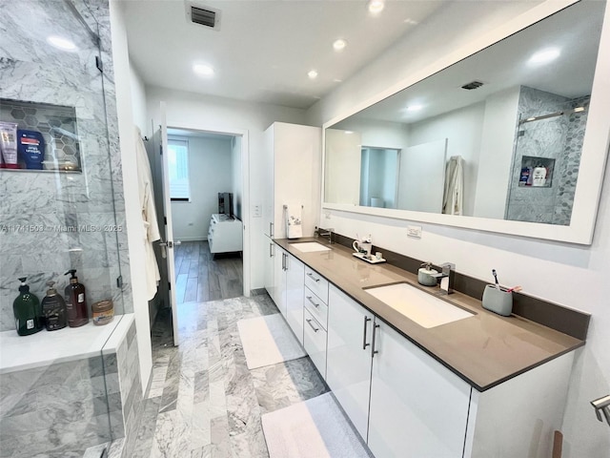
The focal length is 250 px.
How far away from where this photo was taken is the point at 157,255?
3.03 m

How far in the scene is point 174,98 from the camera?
2938mm

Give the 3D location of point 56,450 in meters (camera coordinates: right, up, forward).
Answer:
(-1.35, -1.21, 1.35)

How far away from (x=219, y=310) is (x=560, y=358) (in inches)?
119

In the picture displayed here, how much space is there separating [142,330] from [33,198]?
42.4 inches

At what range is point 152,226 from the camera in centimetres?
220

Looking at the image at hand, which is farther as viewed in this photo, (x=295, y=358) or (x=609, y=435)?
(x=295, y=358)

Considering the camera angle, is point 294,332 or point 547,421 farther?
point 294,332

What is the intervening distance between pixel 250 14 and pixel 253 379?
8.79 ft

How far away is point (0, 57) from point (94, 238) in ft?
3.46

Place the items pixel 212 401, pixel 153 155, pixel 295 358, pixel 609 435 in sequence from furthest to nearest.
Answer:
pixel 153 155
pixel 295 358
pixel 212 401
pixel 609 435

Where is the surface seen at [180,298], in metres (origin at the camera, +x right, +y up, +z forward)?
(-1.71, -0.95, 3.39)

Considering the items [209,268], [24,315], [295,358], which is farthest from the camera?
[209,268]

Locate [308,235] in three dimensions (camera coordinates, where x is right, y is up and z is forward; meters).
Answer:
(0.04, -0.08, 3.23)

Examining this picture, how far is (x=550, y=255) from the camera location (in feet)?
3.59

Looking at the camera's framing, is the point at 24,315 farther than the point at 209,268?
No

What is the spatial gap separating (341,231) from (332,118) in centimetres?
131

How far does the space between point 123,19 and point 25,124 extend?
942 mm

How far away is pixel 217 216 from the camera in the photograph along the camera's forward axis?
5902 mm

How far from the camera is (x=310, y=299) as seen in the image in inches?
79.3

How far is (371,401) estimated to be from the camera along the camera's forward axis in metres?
1.28

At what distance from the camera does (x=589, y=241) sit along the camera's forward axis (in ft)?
3.16

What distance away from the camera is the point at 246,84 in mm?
2760
